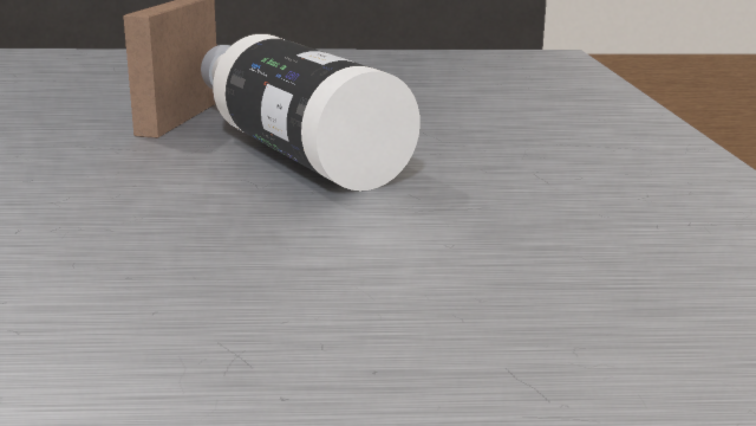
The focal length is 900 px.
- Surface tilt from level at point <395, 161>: 90 degrees
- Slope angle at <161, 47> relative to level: 90 degrees
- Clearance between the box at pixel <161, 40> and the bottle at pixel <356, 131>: 0.5 cm
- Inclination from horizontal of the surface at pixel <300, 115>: 74 degrees
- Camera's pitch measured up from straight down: 70 degrees
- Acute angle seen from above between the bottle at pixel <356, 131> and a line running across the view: 58 degrees
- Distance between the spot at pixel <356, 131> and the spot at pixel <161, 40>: 15.7 cm
